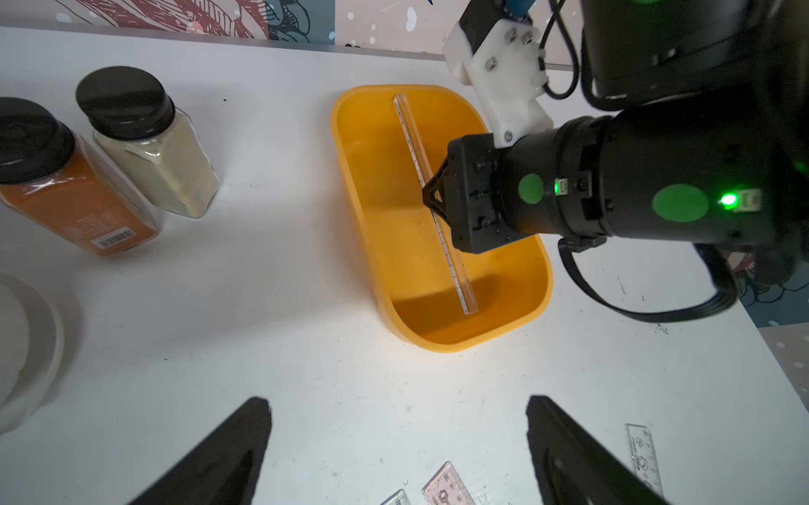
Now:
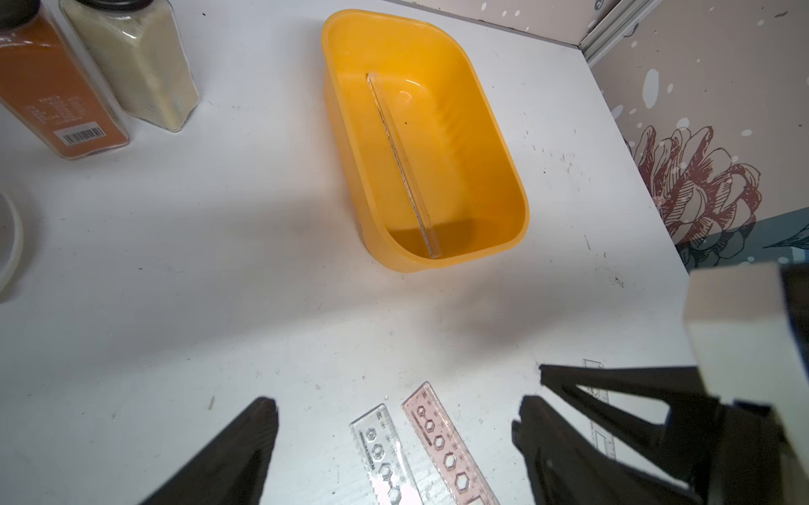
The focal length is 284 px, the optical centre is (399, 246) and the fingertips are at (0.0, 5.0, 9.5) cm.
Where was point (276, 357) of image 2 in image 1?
[292, 442]
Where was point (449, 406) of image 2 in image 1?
[473, 489]
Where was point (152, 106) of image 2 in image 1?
[176, 202]
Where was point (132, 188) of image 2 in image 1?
[159, 279]
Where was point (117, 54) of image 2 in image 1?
[143, 168]
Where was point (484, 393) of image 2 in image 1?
[512, 472]
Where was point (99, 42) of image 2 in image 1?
[127, 161]
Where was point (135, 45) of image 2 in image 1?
[157, 162]
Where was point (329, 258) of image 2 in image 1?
[344, 333]
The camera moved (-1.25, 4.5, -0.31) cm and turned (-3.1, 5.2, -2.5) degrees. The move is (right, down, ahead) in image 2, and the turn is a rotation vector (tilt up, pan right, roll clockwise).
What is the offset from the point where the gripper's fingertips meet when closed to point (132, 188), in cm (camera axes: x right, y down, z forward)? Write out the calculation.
Same point in image 1: (159, 279)
Lens distortion: small, but non-square pixels can throw off triangulation
Estimated depth ≈ 21.4 cm
Right of the camera ≈ -20.2 cm
Down from the camera ≈ -4.1 cm
From the fingertips = (right, down, depth) − fingertips = (-20.2, -4.1, 21.4) − (0.0, 5.0, 9.5) = (-20.2, -9.1, 11.9) cm
Between the fingers? no
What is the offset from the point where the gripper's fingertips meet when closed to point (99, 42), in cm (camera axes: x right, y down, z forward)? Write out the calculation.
Same point in image 1: (127, 161)
Lens distortion: small
Corrected for the turn = (127, 161) rotated by (3.1, -5.2, 2.5) degrees = (71, 120)
Parallax in y = 120 − 42 = 78 px
Pixels from centre = 120 − 246 = -126 px
Depth = (focal length × move down − pixels from centre × move ahead) / parallax = (284 × 4.5 − (-126) × (-0.31)) / 78 = (1278 − 39.06) / 78 = 1238.94 / 78 = 15.9 cm
Right of the camera ≈ -16.9 cm
Down from the camera ≈ -10.8 cm
From the fingertips = (right, down, depth) − fingertips = (-16.9, -10.8, 15.9) − (0.0, 5.0, 9.5) = (-16.9, -15.8, 6.4) cm
Between the fingers? no
